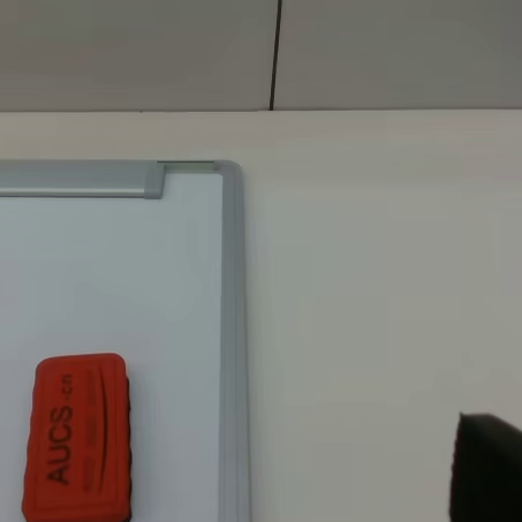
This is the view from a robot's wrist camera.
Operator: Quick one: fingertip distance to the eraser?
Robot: My estimate: 25.9 cm.
